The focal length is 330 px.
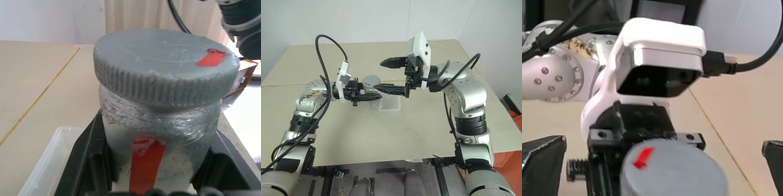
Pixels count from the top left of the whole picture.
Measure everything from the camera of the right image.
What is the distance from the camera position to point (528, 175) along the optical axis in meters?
0.07

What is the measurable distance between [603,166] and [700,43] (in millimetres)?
85

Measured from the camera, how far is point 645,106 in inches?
8.31

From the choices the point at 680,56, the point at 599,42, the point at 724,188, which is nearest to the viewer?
the point at 724,188

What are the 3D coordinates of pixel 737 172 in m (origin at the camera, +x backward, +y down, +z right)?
(-0.465, 0.107, 0.121)

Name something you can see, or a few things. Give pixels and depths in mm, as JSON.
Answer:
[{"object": "lid", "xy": [674, 181], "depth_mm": 130}]

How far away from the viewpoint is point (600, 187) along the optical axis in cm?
16.5

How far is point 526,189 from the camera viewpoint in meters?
0.07

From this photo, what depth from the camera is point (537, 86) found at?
261mm

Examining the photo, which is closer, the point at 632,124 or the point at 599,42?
the point at 632,124

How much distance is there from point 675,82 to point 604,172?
0.212 ft

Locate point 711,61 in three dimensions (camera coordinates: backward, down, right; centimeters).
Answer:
(-19.7, -2.2, 3.5)

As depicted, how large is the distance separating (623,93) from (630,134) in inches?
1.17

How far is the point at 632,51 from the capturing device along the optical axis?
0.555 ft

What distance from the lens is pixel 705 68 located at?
197 millimetres

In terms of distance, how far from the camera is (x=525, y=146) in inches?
3.27

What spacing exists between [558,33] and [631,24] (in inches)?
2.45
